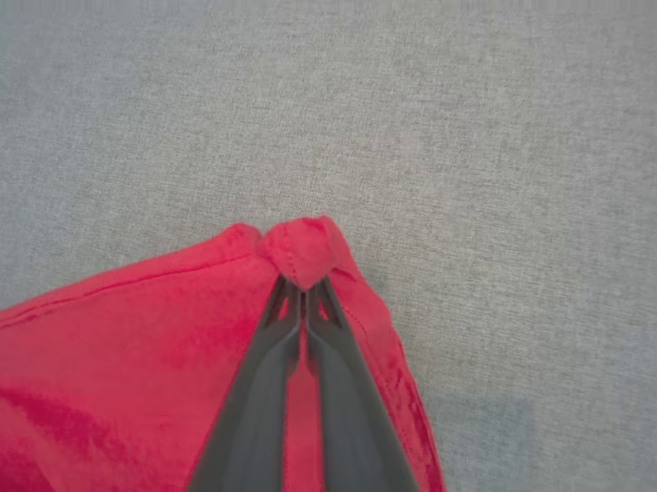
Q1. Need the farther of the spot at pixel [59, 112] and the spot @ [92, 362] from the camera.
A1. spot at pixel [59, 112]

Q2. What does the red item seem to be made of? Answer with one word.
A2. Fabric

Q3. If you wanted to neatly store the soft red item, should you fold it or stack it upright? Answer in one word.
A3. Fold

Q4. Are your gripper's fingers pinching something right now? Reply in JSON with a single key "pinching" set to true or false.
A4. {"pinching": true}

